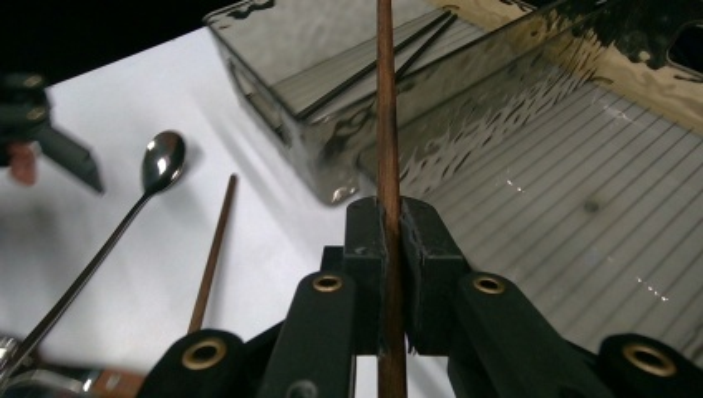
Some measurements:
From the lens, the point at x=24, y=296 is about 22.5 centimeters away.
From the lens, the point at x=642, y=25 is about 26.0 centimeters away.
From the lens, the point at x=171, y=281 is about 22.3 centimeters away.
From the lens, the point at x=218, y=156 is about 28.3 centimeters away.
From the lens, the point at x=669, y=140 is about 25.5 centimeters away.
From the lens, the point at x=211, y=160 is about 28.2 centimeters away.
